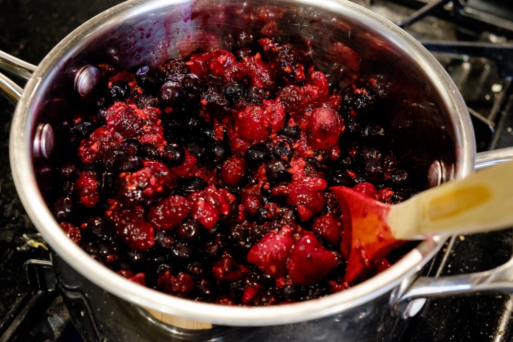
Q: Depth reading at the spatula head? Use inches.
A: 11.1 inches
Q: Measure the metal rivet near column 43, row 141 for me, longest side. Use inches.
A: 0.6 inches
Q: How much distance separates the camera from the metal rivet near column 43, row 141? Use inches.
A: 11.2 inches
